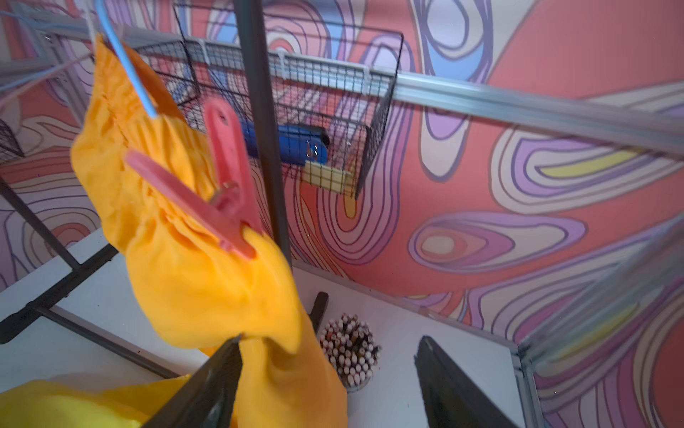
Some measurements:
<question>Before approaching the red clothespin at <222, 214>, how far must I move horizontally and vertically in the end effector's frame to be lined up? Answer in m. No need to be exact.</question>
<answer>0.04 metres left and 0.05 metres up</answer>
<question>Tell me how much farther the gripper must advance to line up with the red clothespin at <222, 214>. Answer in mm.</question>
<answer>10 millimetres</answer>
